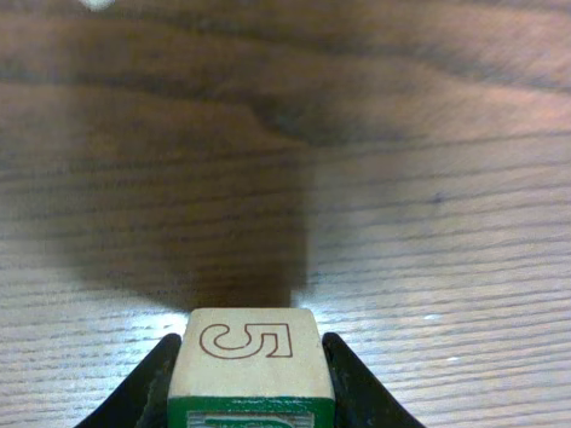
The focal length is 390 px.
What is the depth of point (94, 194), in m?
0.098
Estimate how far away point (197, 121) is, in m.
0.095
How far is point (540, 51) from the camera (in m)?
0.097
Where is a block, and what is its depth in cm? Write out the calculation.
Pixel: (249, 381)
Edge pixels: (173, 371), (328, 371)
Size in pixels = 328 - 173 = 155 px
True size ≈ 3.0 cm
Distance = focal length · true size / size in pixels = 390 · 3.0 / 155 = 7.5 cm
